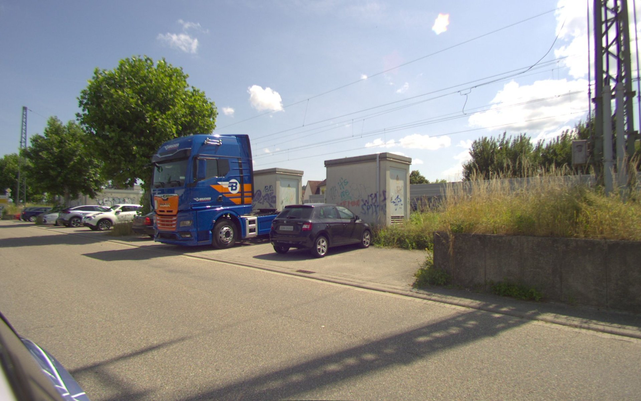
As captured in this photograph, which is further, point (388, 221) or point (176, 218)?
point (388, 221)

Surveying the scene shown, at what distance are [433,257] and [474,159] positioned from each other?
25782mm

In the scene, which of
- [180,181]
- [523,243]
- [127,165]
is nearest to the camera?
[523,243]

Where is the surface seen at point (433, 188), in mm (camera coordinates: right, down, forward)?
(10215, -865, 28740)

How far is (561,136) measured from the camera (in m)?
27.8

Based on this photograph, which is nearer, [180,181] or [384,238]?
[180,181]

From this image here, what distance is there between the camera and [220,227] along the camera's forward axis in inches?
432

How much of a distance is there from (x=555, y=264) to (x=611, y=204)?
1164 millimetres

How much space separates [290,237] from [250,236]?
343cm

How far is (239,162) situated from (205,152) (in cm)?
121

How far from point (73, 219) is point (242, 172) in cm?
1840

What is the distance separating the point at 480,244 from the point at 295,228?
4934mm

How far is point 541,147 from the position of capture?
26232mm

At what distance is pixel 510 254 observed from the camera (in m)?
5.09

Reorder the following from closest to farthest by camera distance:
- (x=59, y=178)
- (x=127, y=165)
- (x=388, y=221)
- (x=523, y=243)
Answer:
(x=523, y=243), (x=388, y=221), (x=127, y=165), (x=59, y=178)

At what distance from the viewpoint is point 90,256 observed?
9.74 m

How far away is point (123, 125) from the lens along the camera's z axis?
1554cm

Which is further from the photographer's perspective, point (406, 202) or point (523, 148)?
point (523, 148)

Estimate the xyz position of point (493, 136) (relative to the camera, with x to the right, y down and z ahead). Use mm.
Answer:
(15222, -5240, 28500)

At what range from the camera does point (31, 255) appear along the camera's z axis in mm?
10169

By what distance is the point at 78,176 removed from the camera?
91.5ft

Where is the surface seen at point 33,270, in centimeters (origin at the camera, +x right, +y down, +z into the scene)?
(-656, 160, 776)

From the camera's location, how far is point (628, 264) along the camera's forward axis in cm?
422
